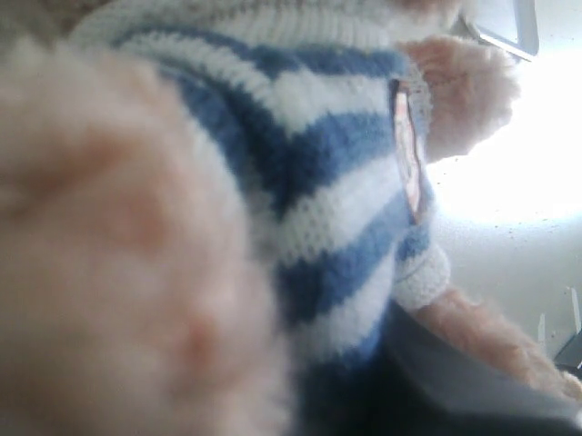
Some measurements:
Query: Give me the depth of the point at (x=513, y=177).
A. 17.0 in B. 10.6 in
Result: A
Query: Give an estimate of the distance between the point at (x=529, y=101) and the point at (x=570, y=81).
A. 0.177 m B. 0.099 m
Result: A
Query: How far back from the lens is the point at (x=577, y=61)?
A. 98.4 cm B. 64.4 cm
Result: B
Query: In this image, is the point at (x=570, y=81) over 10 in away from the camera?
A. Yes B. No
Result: A
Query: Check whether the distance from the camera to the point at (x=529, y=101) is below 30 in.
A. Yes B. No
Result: A
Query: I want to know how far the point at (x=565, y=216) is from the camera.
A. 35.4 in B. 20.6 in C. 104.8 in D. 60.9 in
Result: B
